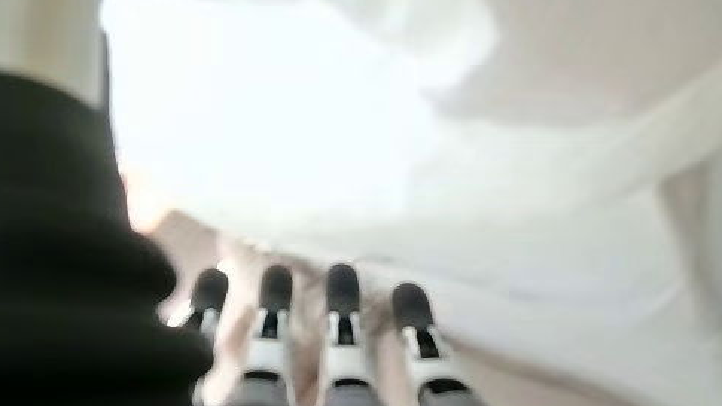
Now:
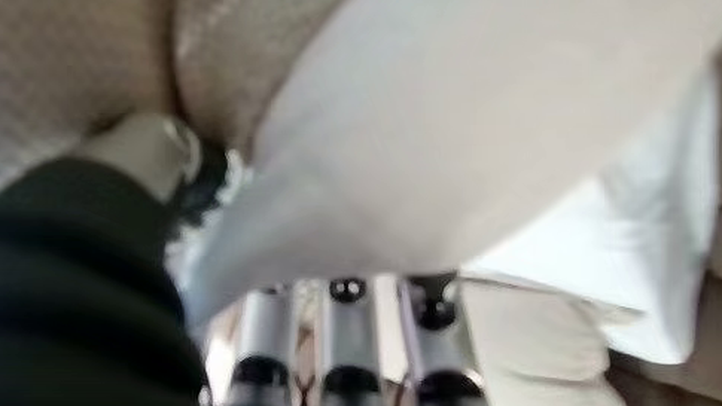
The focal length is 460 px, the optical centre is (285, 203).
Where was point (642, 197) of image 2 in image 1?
out of view
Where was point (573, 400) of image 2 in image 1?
out of view
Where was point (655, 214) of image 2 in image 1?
out of view
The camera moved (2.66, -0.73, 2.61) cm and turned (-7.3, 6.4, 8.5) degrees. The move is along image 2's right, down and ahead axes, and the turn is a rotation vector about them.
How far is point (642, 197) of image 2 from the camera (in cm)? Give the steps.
In image 1: out of view, so can't triangulate
Depth ≈ 47.1 cm
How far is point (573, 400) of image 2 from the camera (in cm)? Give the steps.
In image 1: out of view, so can't triangulate
Depth ≈ 72.0 cm
